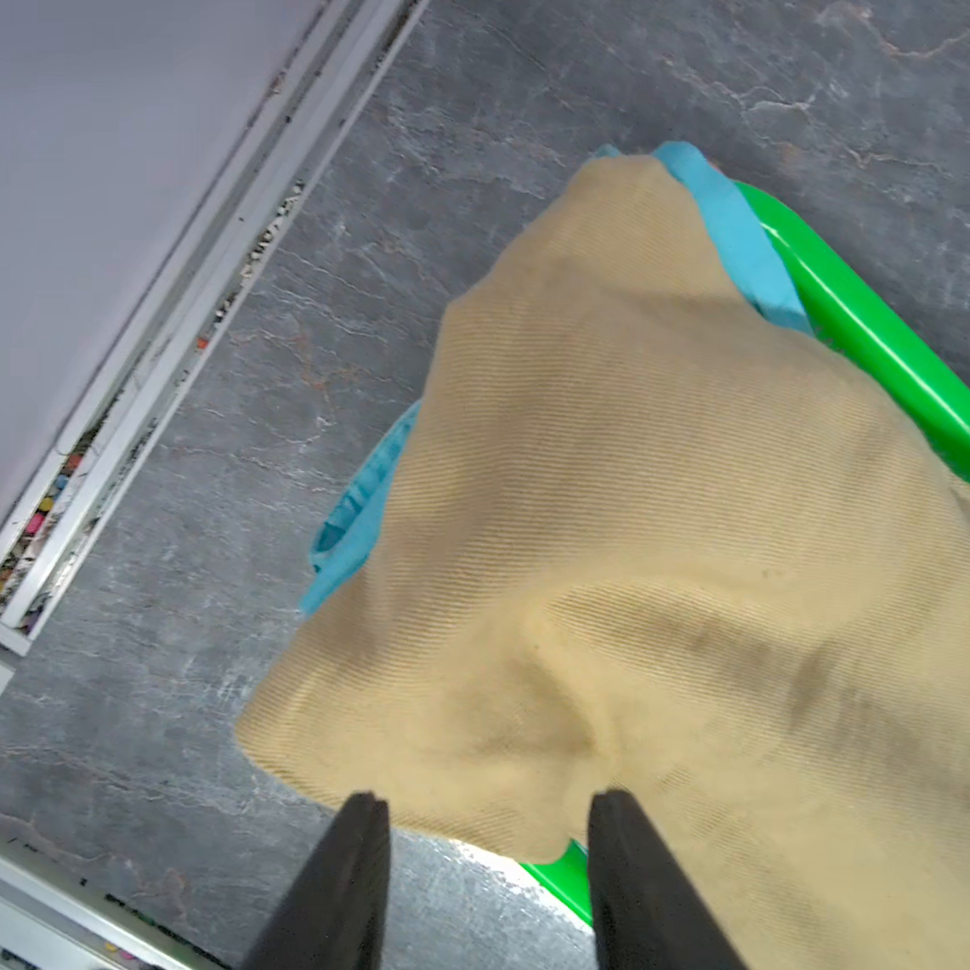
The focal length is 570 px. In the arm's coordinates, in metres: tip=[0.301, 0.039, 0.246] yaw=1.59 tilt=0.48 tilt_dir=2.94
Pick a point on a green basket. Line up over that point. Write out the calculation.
Green basket: at (860, 329)
Where the gripper would land: (448, 686)
Gap right in the picture ≈ 0.176 m
Gap up in the picture ≈ 0.115 m
Picture right, in the arm's axes = (cos(yaw), sin(yaw)) = (cos(1.59), sin(1.59)) = (-0.019, 1.000)
Picture up, in the arm's axes = (-sin(yaw), cos(yaw)) = (-1.000, -0.019)
Move = gap right × picture right + gap up × picture up = 0.176 × (-0.019, 1.000) + 0.115 × (-1.000, -0.019) = (-0.118, 0.174) m
New position = tip + move = (0.301, 0.039) + (-0.118, 0.174) = (0.183, 0.213) m
Distance to move = √((-0.118)² + 0.174²) = 0.210 m
Lined up already (within 0.02 m)? 0.210 ≥ 0.02, so no
